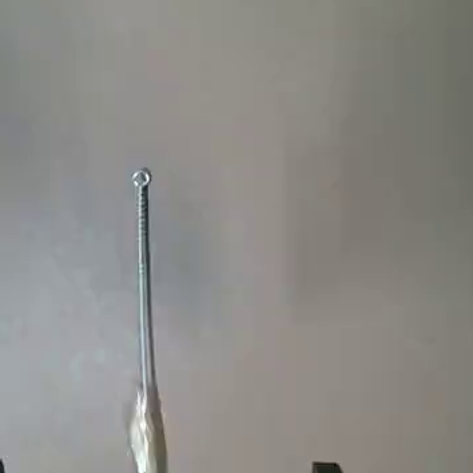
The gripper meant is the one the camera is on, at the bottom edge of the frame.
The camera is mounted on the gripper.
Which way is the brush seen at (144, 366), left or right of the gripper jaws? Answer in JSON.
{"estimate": "left"}
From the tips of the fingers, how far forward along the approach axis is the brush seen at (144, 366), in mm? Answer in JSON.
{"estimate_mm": 97}
